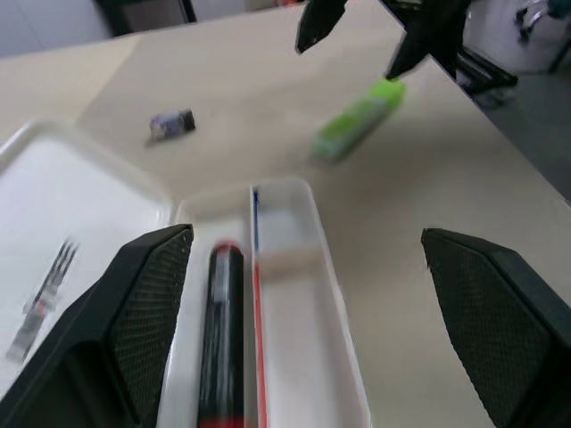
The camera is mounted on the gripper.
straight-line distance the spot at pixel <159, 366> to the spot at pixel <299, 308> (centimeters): 10.3
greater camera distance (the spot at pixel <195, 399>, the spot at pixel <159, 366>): spot at pixel <195, 399>
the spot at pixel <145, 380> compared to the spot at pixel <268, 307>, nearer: spot at pixel <145, 380>
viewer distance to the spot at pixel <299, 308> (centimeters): 17.1
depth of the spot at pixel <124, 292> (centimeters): 6.3
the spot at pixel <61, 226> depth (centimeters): 16.3
